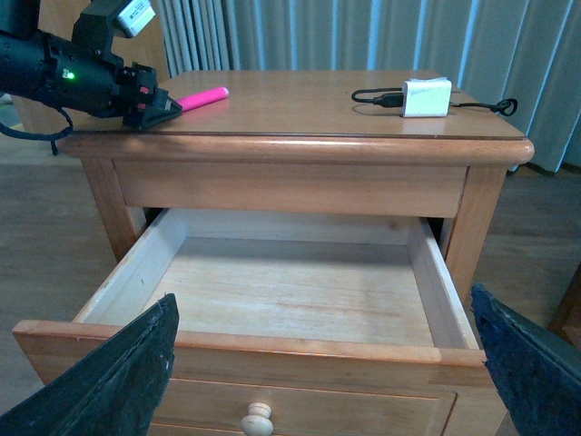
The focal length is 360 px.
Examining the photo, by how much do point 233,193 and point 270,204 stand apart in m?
0.042

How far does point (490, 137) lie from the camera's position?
352mm

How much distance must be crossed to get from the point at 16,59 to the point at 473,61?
1432 mm

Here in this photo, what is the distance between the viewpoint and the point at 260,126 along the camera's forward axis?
0.383 m

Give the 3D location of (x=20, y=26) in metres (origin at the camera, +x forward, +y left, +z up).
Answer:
(0.256, 0.193, 0.140)

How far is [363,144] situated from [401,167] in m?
0.049

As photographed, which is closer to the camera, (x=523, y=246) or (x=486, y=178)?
(x=486, y=178)

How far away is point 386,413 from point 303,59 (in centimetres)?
129.9

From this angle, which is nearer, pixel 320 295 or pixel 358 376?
pixel 358 376

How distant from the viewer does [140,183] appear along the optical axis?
16.08 inches

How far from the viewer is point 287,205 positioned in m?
0.404

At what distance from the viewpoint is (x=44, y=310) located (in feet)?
2.890

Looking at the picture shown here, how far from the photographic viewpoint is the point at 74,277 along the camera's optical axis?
988 millimetres

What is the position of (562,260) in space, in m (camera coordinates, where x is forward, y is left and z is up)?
(1.048, -0.795, -0.111)

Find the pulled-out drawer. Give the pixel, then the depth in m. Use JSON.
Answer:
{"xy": [237, 345], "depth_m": 0.256}

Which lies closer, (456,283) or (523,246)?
(456,283)

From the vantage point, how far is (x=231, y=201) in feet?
1.338

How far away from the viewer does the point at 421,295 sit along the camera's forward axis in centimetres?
43.3
